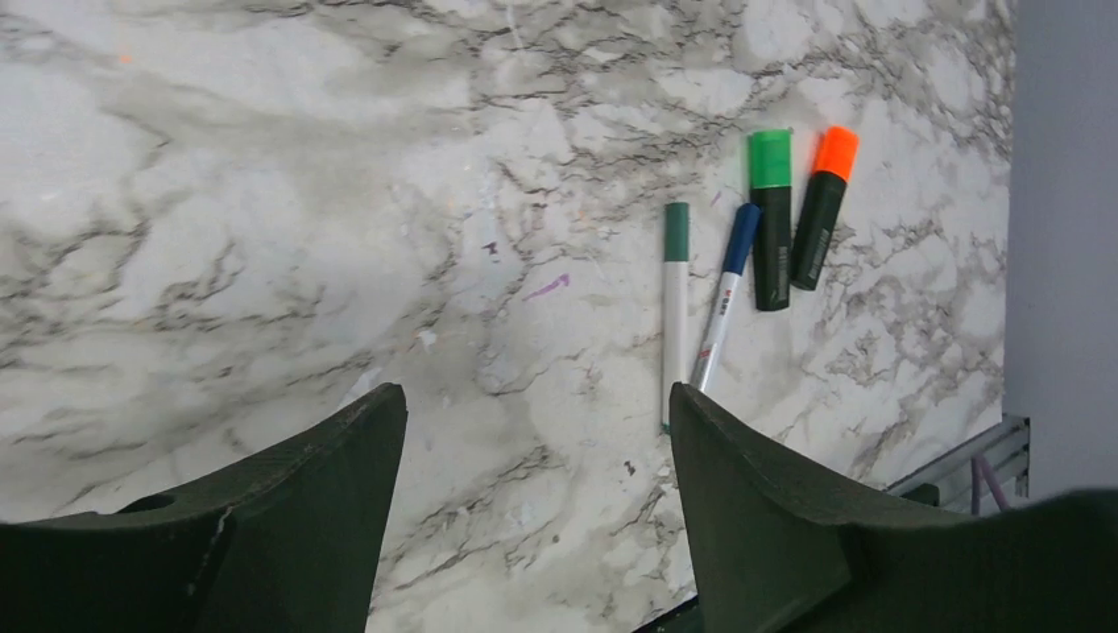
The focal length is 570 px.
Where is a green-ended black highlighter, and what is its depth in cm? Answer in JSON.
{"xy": [770, 144], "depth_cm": 32.5}
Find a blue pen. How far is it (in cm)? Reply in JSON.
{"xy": [746, 218], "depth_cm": 32.5}
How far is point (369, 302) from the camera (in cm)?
21.6
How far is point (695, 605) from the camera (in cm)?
33.9
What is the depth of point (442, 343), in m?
0.234
